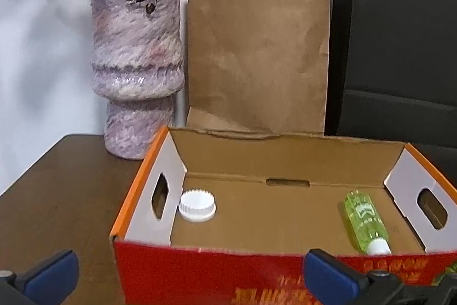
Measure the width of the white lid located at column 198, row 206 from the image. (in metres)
0.041 metres
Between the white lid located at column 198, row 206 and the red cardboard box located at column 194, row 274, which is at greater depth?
the white lid
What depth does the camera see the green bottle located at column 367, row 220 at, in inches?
Around 12.8 inches.
